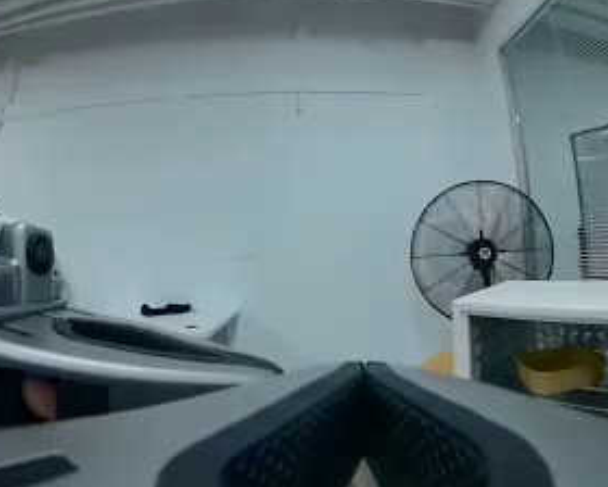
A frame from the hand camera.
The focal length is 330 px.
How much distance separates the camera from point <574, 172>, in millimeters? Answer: Roughly 1251 millimeters.
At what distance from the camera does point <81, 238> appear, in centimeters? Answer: 215.5 centimeters.
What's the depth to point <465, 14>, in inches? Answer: Roughly 78.8 inches.
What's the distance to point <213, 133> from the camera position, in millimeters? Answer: Close to 2113 millimeters.
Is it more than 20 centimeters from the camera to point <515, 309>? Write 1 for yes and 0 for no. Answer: 1
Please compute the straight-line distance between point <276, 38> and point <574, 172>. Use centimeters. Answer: Around 210.9 centimeters.
